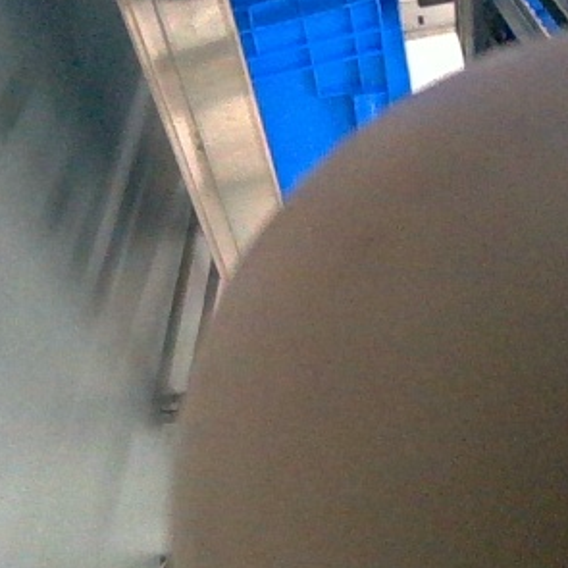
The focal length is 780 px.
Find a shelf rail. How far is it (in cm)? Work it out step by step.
Pixel: (168, 16)
Opposite edges: (134, 40), (230, 7)
Size in pixels = sqrt((230 - 134)^2 + (40 - 7)^2) = 102 px
Physical size ≈ 9.8 cm
Distance = focal length * physical size / size in pixels = 780 * 9.8 / 102 = 74.9 cm
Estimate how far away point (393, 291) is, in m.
0.075
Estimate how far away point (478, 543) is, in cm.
6.5
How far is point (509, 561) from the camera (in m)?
0.064
